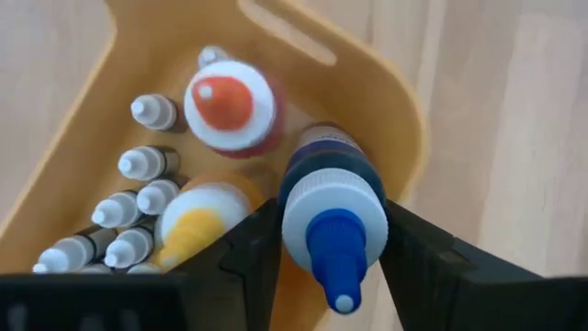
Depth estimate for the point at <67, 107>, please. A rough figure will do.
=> Close to 7 inches.
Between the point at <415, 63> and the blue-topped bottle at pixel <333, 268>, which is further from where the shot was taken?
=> My answer is the point at <415, 63>.
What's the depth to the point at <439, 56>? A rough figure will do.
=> Approximately 8 inches.
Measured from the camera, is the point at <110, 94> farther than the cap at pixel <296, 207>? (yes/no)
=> yes
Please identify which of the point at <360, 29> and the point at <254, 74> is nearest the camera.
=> It looks like the point at <254, 74> is nearer.
